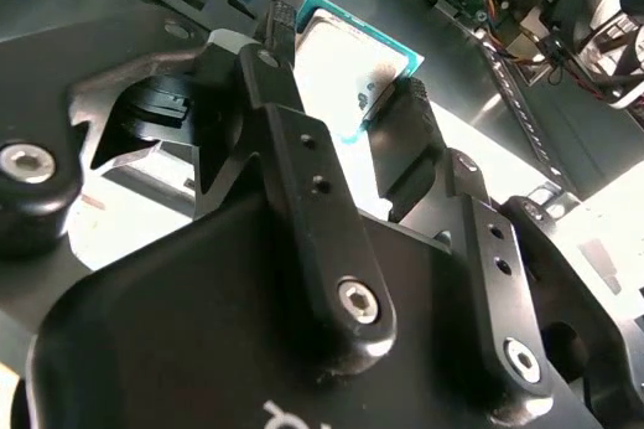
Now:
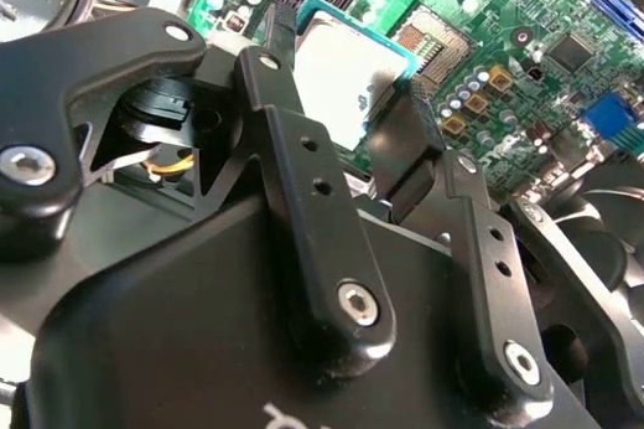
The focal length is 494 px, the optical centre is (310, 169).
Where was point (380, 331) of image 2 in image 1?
on the gripper
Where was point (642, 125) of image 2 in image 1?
out of view
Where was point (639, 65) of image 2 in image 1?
out of view
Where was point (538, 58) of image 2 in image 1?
out of view
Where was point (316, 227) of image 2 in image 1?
on the gripper
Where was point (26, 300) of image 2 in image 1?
on the gripper
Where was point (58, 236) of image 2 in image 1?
on the gripper
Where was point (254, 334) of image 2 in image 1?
on the gripper
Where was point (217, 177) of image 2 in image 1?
on the gripper
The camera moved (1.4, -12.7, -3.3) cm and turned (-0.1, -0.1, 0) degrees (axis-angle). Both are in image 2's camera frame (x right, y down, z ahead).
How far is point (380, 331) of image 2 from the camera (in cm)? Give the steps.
Match in image 1: it moves with the camera, so can't triangulate
Depth by eye ≈ 6.6 cm
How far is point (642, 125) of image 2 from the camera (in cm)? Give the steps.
Match in image 1: out of view, so can't triangulate
Depth by eye ≈ 26.5 cm
